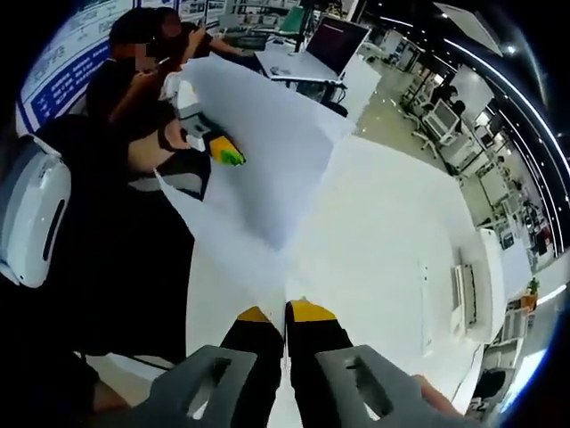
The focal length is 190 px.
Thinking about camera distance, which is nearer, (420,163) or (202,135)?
(202,135)

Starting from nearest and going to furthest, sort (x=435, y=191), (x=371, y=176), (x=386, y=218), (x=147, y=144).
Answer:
(x=147, y=144)
(x=386, y=218)
(x=371, y=176)
(x=435, y=191)

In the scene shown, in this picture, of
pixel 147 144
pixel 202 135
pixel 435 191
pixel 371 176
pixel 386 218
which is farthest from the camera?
pixel 435 191

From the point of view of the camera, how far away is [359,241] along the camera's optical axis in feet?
1.359

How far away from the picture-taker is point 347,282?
36.4cm

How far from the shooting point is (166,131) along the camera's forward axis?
27.1 centimetres

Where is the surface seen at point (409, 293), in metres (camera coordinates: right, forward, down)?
(0.318, 0.377, 0.199)

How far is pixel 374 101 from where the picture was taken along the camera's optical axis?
8.898ft

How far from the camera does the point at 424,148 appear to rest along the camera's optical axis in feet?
7.690

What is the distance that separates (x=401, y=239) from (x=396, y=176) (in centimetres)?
23.7

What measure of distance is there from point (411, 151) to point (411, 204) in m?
2.371

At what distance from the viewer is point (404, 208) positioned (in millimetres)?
500

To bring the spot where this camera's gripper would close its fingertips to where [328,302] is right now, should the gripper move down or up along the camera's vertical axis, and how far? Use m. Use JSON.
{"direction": "down", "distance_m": 0.116}

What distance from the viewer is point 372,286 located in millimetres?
370

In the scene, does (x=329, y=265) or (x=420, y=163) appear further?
(x=420, y=163)

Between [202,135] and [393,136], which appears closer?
[202,135]

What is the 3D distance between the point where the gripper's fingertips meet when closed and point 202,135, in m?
0.200

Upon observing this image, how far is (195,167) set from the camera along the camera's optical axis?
50.6 centimetres

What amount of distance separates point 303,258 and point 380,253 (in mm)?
201

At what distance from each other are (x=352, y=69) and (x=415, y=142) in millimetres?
1817

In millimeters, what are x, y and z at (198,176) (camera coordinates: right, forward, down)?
(-257, 502, -119)

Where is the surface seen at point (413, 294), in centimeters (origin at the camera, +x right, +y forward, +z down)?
(33.7, 37.8, 20.6)

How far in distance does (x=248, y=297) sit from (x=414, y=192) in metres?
0.619

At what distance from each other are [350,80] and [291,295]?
197.8cm

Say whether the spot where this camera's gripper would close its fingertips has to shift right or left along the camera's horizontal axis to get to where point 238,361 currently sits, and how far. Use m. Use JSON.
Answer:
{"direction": "left", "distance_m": 0.028}

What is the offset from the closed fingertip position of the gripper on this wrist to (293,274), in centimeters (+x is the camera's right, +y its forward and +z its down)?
(0.4, 22.4, 5.6)

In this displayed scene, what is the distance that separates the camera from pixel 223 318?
28.8cm
